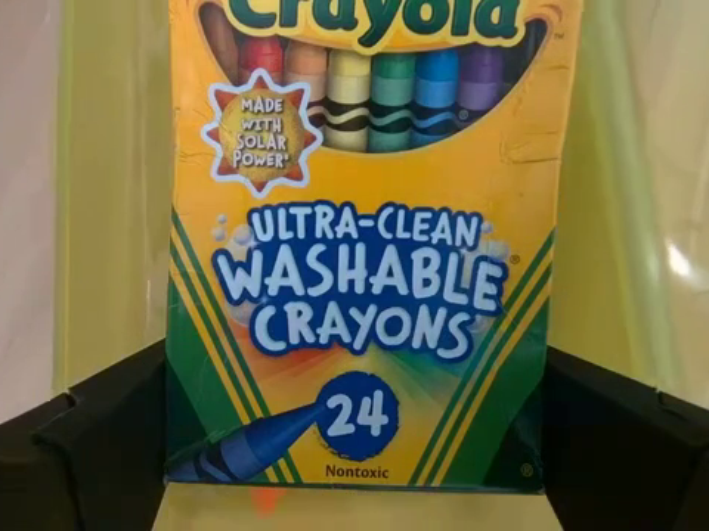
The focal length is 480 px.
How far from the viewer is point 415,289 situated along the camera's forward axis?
8.3cm

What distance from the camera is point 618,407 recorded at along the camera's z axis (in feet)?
0.248

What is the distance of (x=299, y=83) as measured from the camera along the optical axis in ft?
0.263

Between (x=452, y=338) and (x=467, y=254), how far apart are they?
0.015 m

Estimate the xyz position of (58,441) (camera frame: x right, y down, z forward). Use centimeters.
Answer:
(-3.7, 2.2, 5.6)

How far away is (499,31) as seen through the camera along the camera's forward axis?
0.272 ft

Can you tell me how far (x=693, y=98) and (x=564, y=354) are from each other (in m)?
0.130

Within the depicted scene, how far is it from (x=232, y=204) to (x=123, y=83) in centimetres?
9.9

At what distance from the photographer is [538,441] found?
0.288ft

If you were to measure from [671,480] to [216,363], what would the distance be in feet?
0.223

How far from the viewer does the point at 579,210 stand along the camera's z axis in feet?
0.478

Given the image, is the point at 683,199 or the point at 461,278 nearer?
the point at 461,278

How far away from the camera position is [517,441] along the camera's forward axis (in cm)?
8.7

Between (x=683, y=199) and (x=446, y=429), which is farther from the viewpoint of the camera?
(x=683, y=199)

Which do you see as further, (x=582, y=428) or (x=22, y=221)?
(x=22, y=221)

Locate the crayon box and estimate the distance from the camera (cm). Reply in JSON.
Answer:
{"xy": [362, 251], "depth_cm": 8.2}

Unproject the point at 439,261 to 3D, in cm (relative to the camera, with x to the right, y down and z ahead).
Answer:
(1.4, -0.1, 8.4)

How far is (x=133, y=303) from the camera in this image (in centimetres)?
13.8
